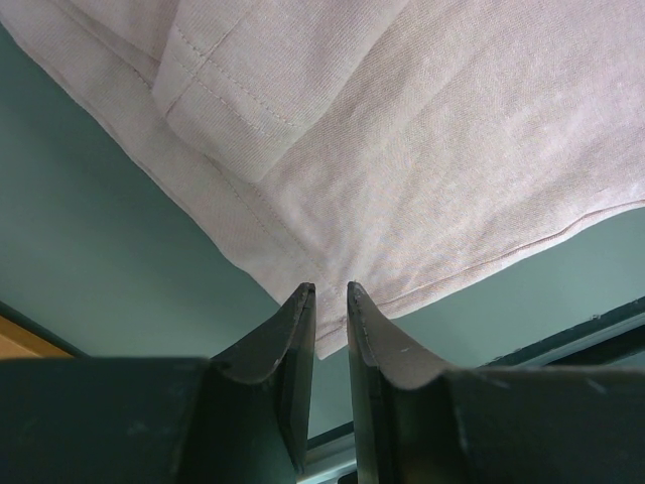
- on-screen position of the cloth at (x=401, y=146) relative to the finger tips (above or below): Above
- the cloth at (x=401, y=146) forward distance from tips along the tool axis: 36 millimeters
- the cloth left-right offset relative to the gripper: Right: 25 millimeters
